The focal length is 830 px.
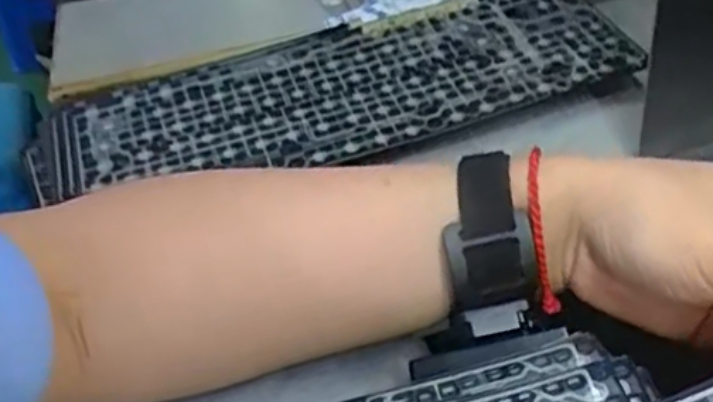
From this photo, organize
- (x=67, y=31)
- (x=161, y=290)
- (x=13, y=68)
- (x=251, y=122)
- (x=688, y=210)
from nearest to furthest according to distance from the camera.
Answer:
(x=688, y=210) → (x=161, y=290) → (x=251, y=122) → (x=67, y=31) → (x=13, y=68)

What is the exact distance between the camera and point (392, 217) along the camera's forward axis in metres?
0.338

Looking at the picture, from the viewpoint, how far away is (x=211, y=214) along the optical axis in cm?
34.3

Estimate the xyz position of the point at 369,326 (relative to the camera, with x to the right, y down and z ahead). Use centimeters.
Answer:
(0.6, 5.3, 35.6)

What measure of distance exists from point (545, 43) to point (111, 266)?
0.325 meters

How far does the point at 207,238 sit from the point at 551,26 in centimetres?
31.7

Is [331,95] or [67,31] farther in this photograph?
[67,31]

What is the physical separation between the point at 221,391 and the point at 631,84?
1.041ft

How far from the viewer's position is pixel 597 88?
0.516m

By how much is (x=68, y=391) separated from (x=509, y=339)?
185 mm

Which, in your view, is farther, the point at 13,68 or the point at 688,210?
the point at 13,68

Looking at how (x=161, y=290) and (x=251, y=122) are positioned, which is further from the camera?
(x=251, y=122)

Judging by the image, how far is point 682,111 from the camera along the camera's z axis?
46.4 centimetres

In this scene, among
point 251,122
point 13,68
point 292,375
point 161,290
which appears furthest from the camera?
point 13,68

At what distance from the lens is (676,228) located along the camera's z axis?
29.5 centimetres

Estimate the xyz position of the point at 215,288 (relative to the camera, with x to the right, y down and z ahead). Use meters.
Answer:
(-0.056, 0.035, 0.335)

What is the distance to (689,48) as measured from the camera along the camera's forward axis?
17.36 inches

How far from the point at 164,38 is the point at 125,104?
10.89 inches

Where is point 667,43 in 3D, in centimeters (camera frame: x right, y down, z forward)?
(16.2, -8.2, 42.9)

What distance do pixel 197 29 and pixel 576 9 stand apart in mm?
366

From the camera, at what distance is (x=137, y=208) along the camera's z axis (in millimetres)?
357

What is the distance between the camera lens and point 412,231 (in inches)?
13.26

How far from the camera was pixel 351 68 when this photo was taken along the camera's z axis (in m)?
0.535
